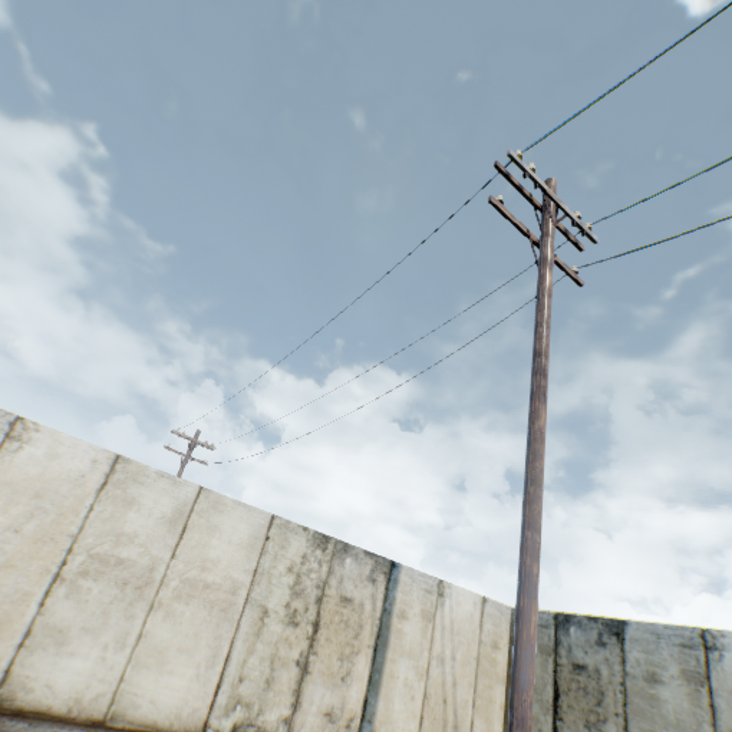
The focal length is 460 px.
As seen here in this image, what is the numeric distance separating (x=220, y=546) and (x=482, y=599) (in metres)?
5.57

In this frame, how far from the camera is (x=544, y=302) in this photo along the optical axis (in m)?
6.67

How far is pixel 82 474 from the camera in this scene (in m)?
5.81

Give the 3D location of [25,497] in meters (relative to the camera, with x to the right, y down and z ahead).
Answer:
(-4.12, 1.61, 5.39)

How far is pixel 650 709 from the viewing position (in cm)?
677

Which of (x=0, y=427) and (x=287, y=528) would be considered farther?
(x=287, y=528)

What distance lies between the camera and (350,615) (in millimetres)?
7301

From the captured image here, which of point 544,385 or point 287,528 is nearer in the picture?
point 544,385

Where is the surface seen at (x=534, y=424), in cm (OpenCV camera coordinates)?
(207, 75, 564)

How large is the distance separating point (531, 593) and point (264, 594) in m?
3.94

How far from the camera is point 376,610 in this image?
24.9 feet

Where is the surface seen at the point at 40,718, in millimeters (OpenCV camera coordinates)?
(-3598, 3921, 4801)

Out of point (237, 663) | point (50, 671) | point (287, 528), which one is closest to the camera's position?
point (50, 671)

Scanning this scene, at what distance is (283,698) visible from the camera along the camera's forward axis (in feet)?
20.6

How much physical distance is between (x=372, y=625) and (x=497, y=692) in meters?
3.26

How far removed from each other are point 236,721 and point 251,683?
450mm

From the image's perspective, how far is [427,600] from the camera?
27.1 feet

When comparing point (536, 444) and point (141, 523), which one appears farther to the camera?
point (141, 523)

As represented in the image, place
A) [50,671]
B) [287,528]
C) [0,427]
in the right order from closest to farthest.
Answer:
[50,671]
[0,427]
[287,528]

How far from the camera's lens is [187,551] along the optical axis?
622 cm

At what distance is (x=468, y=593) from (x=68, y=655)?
6.77 m

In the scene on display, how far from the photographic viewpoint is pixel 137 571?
5791 mm

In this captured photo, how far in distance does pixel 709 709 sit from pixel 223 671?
682 centimetres
